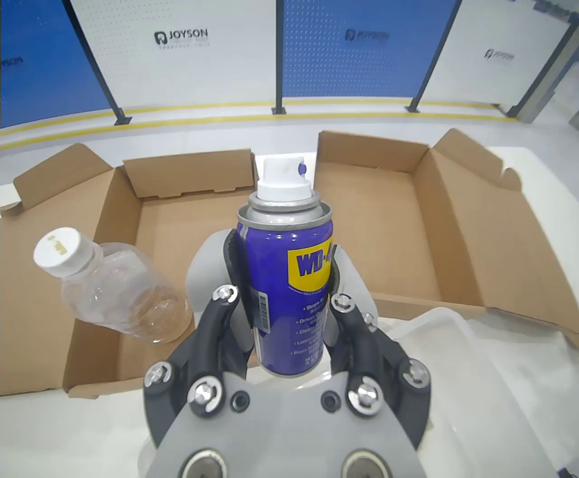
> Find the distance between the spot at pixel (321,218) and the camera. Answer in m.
Approx. 0.097m
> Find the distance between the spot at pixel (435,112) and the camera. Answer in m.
Approx. 2.246m
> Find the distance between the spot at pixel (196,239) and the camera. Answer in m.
Approx. 0.342m
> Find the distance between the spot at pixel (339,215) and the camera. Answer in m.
Approx. 0.381m
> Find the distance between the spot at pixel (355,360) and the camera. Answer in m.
Approx. 0.070m
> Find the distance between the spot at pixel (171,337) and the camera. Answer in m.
Approx. 0.258m
